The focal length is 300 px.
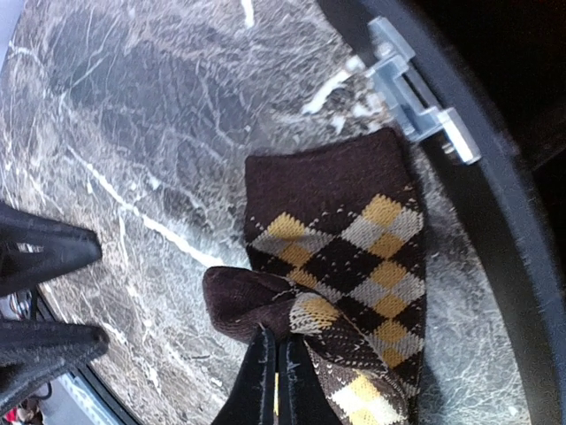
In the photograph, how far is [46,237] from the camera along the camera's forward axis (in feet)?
0.27

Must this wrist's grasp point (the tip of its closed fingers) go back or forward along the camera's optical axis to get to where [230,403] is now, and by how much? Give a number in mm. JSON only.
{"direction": "back", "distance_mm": 28}

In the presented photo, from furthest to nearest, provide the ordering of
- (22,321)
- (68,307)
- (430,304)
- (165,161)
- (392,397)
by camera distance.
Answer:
(68,307)
(165,161)
(430,304)
(392,397)
(22,321)

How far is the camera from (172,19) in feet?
0.49

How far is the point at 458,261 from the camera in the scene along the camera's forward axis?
0.368ft

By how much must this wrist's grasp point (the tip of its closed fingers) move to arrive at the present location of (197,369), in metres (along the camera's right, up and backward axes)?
(-0.052, -0.054, -0.086)

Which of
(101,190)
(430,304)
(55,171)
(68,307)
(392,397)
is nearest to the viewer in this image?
(392,397)

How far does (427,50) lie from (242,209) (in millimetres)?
117

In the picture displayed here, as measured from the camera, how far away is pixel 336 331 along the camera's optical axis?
8.0 cm

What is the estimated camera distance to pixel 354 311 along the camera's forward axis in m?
0.13

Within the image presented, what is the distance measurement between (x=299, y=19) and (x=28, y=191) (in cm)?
30.6

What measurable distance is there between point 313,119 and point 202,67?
2.71 inches

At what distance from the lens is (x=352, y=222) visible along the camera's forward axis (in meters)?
0.12

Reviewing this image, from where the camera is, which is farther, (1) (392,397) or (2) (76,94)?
(2) (76,94)

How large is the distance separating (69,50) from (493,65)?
29.7cm

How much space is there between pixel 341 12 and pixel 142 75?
13.8cm

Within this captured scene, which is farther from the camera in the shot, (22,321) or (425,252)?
(425,252)

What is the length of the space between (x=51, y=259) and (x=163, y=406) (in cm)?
18.3

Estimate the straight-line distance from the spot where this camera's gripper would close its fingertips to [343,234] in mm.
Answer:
60

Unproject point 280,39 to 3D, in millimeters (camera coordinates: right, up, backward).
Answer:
(3, 81, -128)

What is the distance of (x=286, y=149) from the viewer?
0.14 m

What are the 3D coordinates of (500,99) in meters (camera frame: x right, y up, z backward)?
(0.091, 0.045, -0.092)

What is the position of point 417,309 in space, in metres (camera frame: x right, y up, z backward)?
(0.063, -0.043, -0.118)

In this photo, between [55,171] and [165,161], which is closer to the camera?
[165,161]

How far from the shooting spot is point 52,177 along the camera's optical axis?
22.0cm

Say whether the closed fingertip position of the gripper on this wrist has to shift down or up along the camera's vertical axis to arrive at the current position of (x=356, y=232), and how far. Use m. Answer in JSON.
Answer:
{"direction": "up", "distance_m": 0.043}

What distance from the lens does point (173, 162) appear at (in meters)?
0.16
